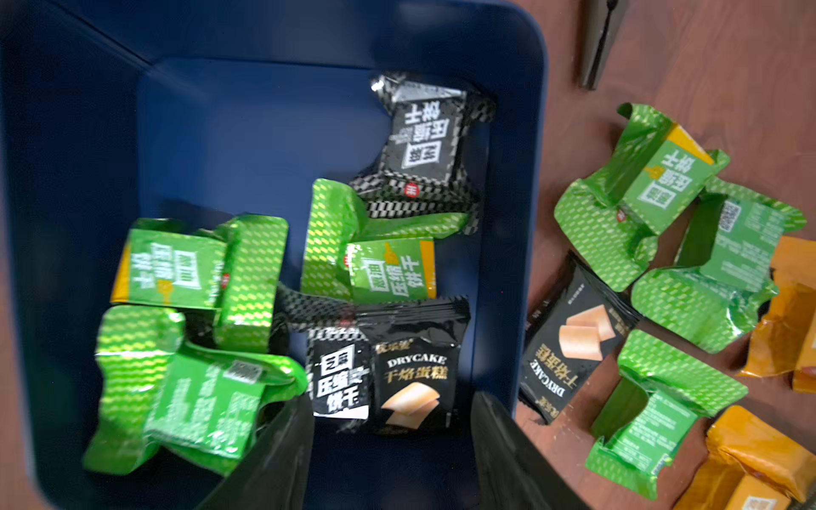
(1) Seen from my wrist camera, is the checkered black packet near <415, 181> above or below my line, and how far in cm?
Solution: Up 5.5 centimeters
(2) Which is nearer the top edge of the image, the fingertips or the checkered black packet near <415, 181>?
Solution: The checkered black packet near <415, 181>
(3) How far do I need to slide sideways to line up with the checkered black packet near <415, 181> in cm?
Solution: Right 0.7 centimeters
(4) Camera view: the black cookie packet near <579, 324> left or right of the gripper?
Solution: Right
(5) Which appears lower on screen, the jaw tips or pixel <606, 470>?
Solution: Pixel <606, 470>
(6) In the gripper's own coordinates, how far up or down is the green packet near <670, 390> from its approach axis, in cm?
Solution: Down 5.0 centimeters
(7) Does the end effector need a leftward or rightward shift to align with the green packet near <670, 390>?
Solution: Right
